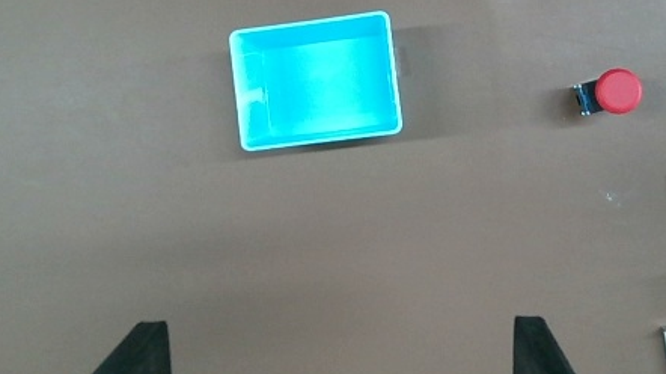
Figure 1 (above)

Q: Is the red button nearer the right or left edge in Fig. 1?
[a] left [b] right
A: b
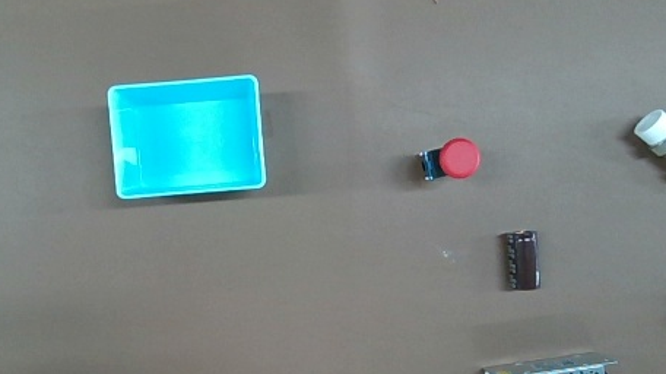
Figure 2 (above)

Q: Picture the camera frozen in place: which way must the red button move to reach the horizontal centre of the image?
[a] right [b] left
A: b
